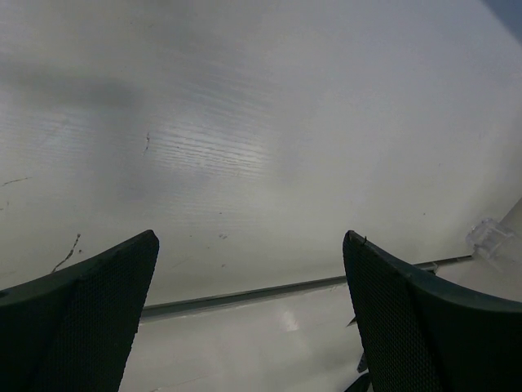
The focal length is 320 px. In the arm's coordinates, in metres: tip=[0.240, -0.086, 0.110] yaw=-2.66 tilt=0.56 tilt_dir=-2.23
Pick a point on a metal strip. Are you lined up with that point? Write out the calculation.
Metal strip: at (182, 306)
Spot straight below the gripper: (179, 144)
Offset right in the picture ≈ -0.024 m
Offset up in the picture ≈ -0.179 m
Picture right, in the arm's axes = (cos(yaw), sin(yaw)) = (cos(-2.66), sin(-2.66)) = (-0.886, -0.463)
Picture up, in the arm's axes = (-sin(yaw), cos(yaw)) = (0.463, -0.886)
Move = offset right × picture right + offset up × picture up = -0.024 × (-0.886, -0.463) + (-0.179) × (0.463, -0.886) = (-0.062, 0.170) m
Goal = tip + move = (0.240, -0.086) + (-0.062, 0.170) = (0.178, 0.084) m
Distance to move = √((-0.062)² + 0.170²) = 0.181 m
Lined up (within 0.02 m)? 0.181 ≥ 0.02, so no
